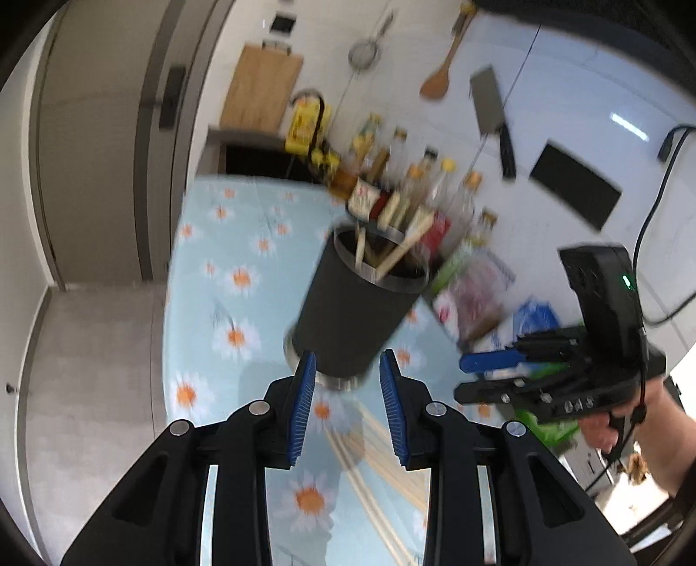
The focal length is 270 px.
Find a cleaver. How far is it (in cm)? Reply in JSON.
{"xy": [484, 85], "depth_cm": 41.0}
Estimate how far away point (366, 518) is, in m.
0.193
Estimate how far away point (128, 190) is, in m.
0.841
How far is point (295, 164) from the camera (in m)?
1.003
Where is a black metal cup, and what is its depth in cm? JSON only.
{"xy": [351, 313], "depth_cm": 23.1}
